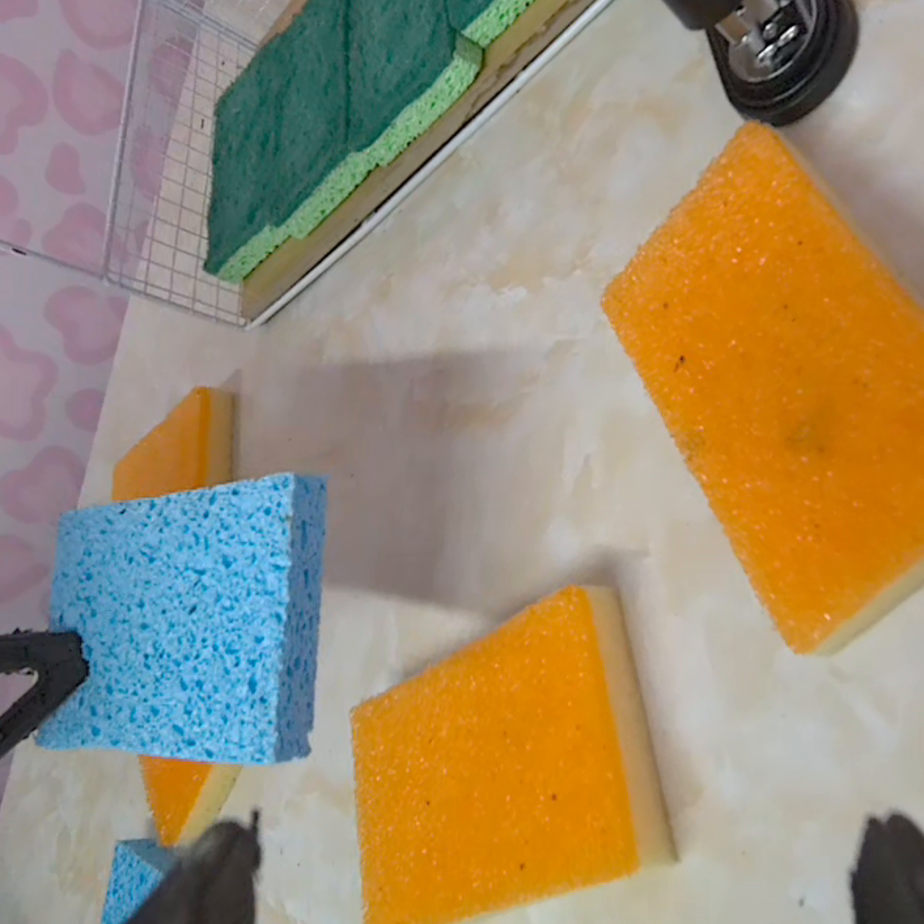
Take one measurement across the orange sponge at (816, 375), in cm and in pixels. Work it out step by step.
Real size ≈ 6.6 cm
Edges: (696, 480), (909, 295)
Size in pixels = √((909 − 696)² + (480 − 295)²) = 282 px
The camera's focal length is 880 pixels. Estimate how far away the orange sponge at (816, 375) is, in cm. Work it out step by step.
Distance = focal length × real size ÷ size in pixels = 880 × 6.6 ÷ 282 = 20.6 cm
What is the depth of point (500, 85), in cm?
36.0
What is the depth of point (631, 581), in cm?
26.0
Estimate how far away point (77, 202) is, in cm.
73.0
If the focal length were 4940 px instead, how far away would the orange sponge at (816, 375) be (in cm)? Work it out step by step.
Distance = focal length × real size ÷ size in pixels = 4940 × 6.6 ÷ 282 = 115.6 cm
